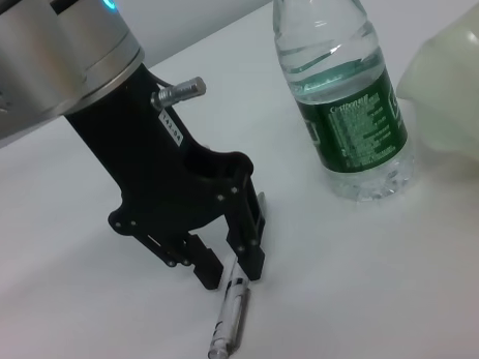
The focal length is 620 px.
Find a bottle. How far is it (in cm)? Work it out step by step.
Location: (342, 89)
Edges: (285, 76), (379, 45)
Apparent span = sqrt((379 - 285)^2 + (76 - 45)^2) = 99 px
Real span ≈ 5.8 cm
Depth = focal length * real span / apparent span = 620 * 5.8 / 99 = 36.3 cm
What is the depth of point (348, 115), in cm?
37.1
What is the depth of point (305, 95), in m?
0.37
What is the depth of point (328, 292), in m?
0.36
